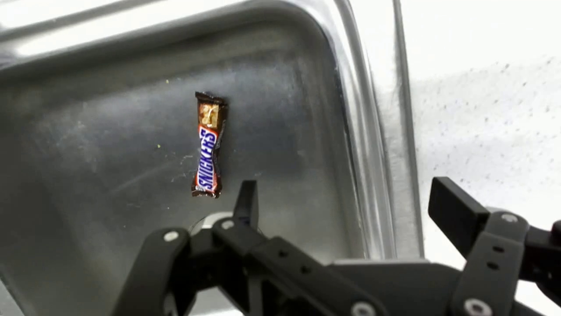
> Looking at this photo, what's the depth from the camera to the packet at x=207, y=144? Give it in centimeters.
36.8 cm.
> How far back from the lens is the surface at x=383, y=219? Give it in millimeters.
The depth is 288 mm.
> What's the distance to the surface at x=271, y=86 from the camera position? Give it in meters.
0.372 m, roughly.
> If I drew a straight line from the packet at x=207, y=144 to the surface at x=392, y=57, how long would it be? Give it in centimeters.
I get 22.1 cm.
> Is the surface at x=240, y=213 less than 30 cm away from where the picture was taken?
Yes
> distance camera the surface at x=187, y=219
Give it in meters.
It's 0.438 m away.
